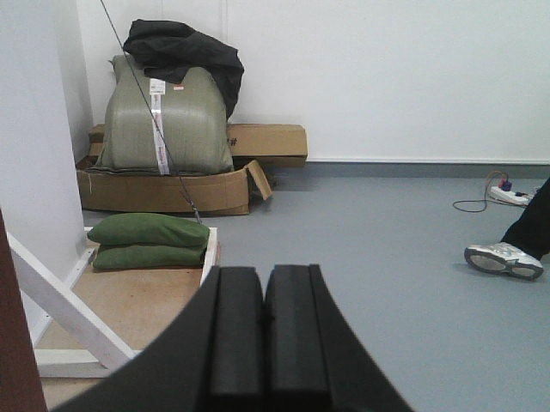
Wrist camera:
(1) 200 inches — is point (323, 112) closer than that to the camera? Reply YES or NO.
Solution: YES
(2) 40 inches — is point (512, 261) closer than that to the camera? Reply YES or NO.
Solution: NO
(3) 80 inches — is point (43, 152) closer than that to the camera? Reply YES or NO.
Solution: YES
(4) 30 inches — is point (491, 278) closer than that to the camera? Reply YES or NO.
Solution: NO
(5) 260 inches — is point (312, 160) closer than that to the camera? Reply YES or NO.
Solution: YES
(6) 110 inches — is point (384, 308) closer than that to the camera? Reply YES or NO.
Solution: YES
